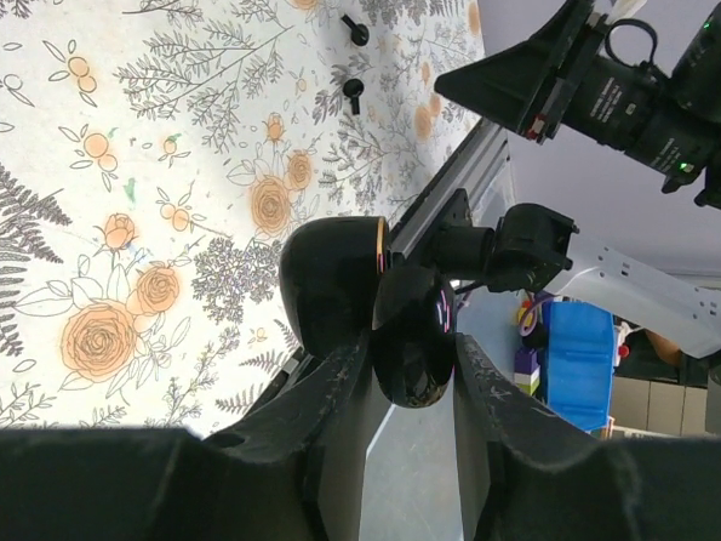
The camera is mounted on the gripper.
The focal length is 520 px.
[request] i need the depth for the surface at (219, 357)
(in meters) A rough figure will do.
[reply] 0.35 m
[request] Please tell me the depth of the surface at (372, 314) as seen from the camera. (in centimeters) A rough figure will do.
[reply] 14 cm
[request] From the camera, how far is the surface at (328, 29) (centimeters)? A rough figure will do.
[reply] 42 cm
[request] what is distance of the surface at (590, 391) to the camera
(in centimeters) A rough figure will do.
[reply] 93 cm
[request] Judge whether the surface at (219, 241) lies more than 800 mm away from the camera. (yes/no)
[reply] no
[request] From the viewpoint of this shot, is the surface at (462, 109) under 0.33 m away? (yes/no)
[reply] no
